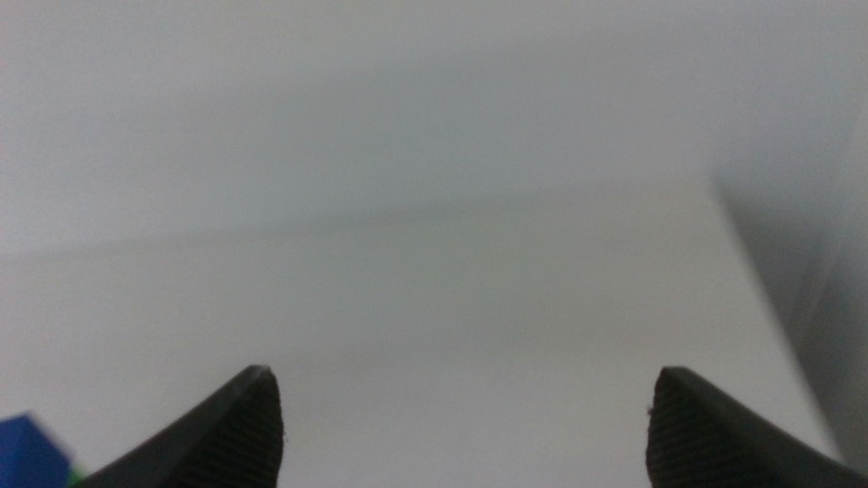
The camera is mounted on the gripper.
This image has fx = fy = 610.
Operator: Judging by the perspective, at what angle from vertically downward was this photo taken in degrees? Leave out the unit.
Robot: 49
